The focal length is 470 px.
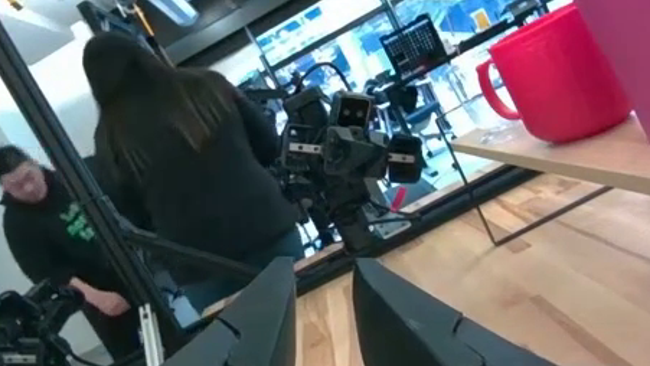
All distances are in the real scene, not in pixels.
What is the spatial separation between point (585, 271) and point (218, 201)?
54.9 centimetres

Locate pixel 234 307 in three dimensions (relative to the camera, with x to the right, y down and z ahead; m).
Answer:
(-0.015, 0.021, 0.077)

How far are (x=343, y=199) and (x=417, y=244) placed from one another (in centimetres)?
13.5

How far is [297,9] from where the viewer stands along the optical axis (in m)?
4.41

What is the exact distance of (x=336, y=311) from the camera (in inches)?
25.74

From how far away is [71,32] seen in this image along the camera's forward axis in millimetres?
3679

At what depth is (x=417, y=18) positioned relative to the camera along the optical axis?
169.22 inches

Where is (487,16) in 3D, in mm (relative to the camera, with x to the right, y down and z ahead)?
(1454, -1495, 4371)

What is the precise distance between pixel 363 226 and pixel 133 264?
0.39 m

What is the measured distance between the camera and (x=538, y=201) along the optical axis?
0.67 m

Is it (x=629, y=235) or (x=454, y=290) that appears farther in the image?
(x=454, y=290)

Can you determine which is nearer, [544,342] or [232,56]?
[544,342]

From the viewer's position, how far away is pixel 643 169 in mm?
271

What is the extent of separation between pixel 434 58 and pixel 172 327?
156.06 inches

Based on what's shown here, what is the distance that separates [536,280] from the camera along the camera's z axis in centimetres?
49.5

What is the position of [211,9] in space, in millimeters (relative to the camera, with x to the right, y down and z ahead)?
(-1073, -1625, 4373)

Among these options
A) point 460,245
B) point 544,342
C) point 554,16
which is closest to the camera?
point 554,16

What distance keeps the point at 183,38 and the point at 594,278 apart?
4.51m

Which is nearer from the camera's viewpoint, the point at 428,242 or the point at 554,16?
the point at 554,16

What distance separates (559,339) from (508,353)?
389mm

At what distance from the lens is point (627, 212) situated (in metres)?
0.54

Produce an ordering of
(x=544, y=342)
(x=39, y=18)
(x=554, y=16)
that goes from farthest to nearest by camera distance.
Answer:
(x=39, y=18) > (x=544, y=342) > (x=554, y=16)

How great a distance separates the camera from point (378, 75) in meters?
4.47
